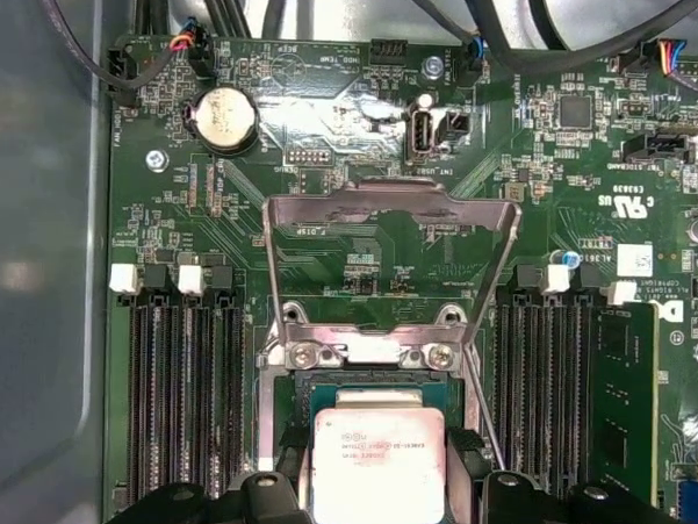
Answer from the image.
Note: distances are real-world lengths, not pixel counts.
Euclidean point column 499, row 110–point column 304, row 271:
9.0cm
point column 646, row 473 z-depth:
13.1cm
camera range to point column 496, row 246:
16.5cm
